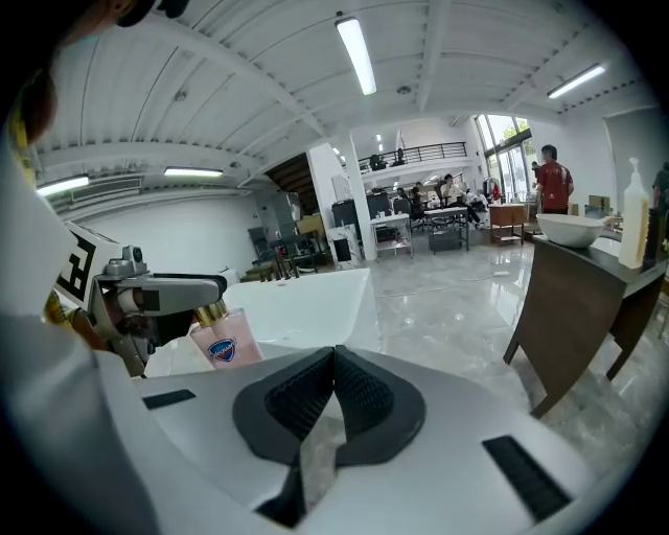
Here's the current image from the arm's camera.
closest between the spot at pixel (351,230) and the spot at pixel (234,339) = The spot at pixel (234,339).
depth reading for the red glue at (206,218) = No red glue in this image.
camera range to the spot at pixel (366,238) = 10.1 ft.
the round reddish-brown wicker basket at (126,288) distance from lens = Not in view.
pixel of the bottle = (226,340)
